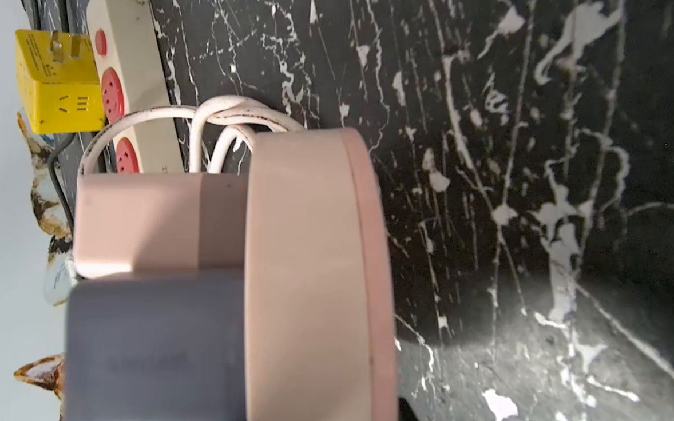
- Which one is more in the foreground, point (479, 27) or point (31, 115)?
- Point (479, 27).
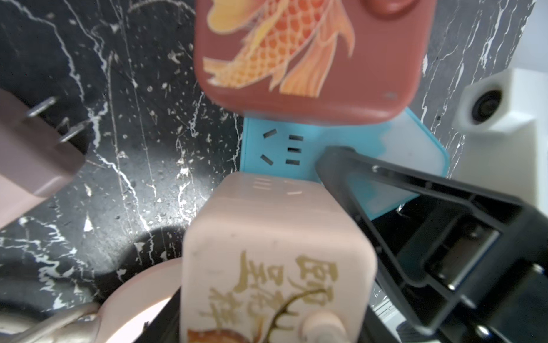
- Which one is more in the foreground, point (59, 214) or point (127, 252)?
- Point (59, 214).
